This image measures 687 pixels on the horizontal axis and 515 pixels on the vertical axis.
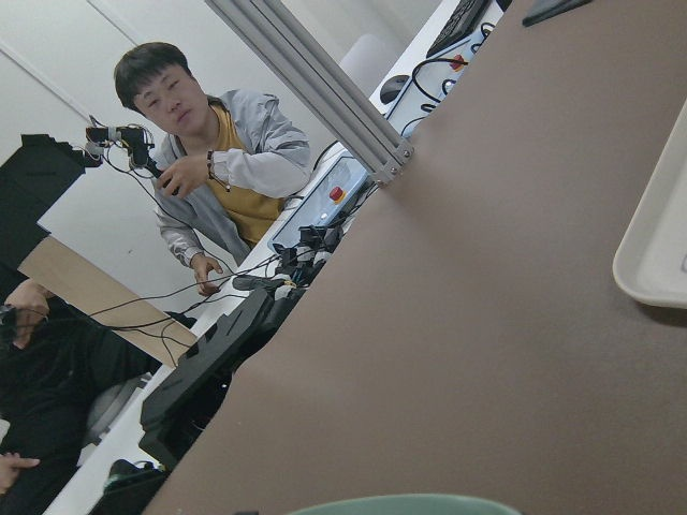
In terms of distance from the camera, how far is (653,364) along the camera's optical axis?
0.28m

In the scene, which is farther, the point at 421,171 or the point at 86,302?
the point at 86,302

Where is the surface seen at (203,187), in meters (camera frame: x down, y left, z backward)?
(-0.214, 0.409, -1.454)

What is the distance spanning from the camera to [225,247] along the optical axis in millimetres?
1646

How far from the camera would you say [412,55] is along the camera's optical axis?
145.9cm

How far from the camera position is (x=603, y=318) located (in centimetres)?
32.0

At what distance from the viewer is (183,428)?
2.160ft

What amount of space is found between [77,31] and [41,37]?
15.2cm

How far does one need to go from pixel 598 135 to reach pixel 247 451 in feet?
1.49

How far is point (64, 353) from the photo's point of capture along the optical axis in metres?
1.50

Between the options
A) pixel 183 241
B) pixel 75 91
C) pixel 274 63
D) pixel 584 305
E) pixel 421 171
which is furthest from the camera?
pixel 75 91

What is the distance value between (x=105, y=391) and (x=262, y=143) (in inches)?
35.03

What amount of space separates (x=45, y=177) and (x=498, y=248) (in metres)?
0.97

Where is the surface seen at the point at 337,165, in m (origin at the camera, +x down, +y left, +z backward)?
(-0.226, 0.016, -1.190)

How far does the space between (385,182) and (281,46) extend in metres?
0.22

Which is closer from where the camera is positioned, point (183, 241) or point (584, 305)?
point (584, 305)

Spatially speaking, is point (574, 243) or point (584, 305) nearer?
point (584, 305)

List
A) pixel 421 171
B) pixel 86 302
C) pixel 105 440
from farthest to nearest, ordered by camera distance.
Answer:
pixel 105 440 > pixel 86 302 > pixel 421 171

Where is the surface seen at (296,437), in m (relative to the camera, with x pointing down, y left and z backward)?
(0.167, 0.045, -0.473)

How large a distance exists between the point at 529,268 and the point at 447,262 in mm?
98

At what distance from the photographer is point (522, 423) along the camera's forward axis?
313mm

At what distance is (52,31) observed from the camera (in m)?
2.19

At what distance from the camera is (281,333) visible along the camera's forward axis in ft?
2.09
